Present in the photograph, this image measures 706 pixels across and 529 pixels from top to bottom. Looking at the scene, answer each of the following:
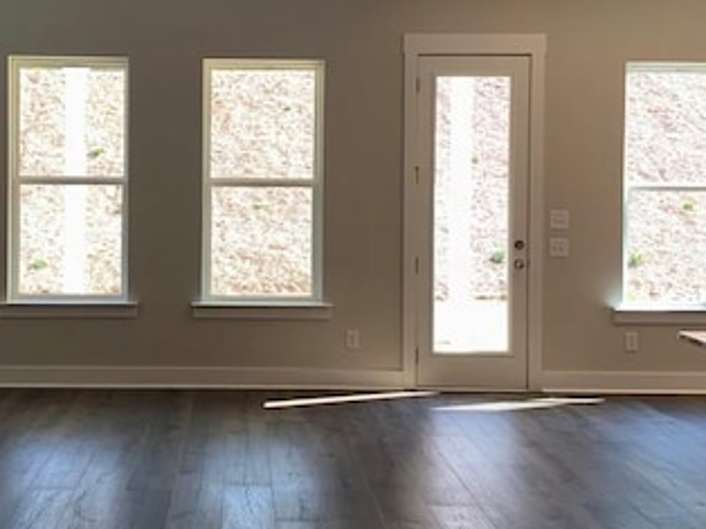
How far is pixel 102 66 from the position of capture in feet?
21.1

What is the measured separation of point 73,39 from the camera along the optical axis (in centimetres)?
631

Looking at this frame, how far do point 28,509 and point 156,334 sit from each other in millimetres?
2514

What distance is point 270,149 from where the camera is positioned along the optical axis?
6.62m

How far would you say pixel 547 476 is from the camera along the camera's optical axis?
4.84m

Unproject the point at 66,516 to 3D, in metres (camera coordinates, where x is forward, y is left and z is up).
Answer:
(4.02, 1.15, -1.00)

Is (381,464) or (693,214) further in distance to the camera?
(693,214)

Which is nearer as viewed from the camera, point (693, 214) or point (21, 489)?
point (21, 489)

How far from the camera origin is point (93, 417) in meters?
5.69

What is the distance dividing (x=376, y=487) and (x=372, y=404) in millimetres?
1699

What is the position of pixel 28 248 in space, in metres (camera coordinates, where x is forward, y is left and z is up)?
(6.49, 2.14, 0.10)

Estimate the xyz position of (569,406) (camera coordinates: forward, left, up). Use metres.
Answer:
(6.36, -1.31, -0.85)

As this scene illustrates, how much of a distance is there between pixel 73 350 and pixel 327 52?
2.55 m

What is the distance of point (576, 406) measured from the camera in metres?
6.37

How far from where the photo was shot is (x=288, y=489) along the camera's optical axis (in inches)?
176

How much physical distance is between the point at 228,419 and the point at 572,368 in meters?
2.39

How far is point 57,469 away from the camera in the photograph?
183 inches

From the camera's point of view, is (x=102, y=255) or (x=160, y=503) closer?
(x=160, y=503)

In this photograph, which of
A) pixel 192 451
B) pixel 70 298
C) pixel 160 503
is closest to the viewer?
pixel 160 503

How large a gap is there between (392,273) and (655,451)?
202 cm

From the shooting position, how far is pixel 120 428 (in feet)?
17.9

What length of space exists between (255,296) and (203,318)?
0.38m

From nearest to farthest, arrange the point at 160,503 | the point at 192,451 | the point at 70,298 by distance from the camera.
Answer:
1. the point at 160,503
2. the point at 192,451
3. the point at 70,298
